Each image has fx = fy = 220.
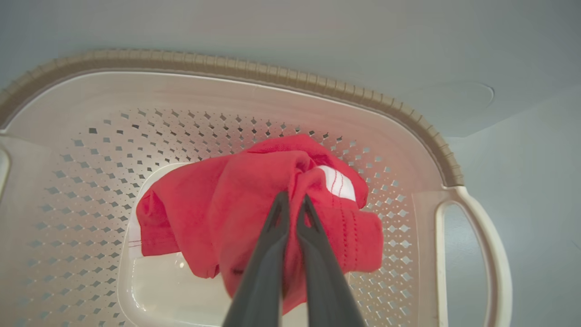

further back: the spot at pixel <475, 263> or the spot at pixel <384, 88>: spot at pixel <475, 263>
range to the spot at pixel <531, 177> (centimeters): 39.2
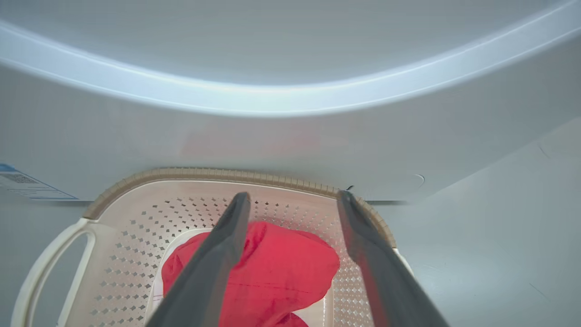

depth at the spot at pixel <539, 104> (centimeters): 17.3
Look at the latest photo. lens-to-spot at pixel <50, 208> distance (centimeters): 19.5
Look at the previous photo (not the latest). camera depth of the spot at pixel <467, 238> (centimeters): 33.7
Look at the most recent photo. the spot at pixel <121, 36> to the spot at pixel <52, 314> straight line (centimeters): 26.1
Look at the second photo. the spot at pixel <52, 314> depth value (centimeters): 19.5
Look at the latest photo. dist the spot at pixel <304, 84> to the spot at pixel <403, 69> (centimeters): 7.0
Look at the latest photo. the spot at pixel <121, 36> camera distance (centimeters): 12.8
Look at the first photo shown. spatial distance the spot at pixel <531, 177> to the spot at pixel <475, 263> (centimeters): 21.5
